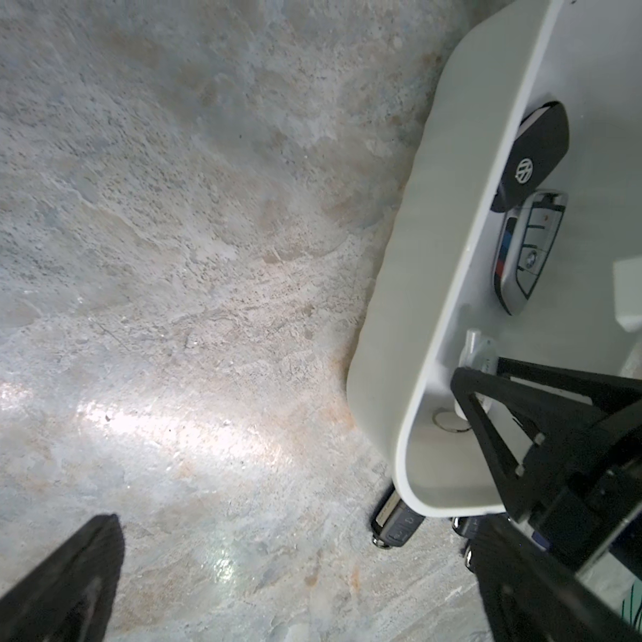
(1) Forward gap along the gripper's pointing direction between gripper tips and the silver-white car key @ x=473, y=346?
Solution: 5.6 in
(2) how much the gripper must go left-right, up-down and front-back for touching the black VW key @ x=534, y=156?
Solution: right by 5.4 in, up by 3.0 in, forward by 6.3 in
(3) Give the two-axis move, ignoring depth, that centers the gripper on the silver BMW key @ x=526, y=250.
Solution: right by 5.8 in, up by 1.0 in
(4) Ignoring left-right and up-down, how far ahead of the fingers along the approach axis is the silver BMW key @ x=526, y=250?
Solution: 6.4 in
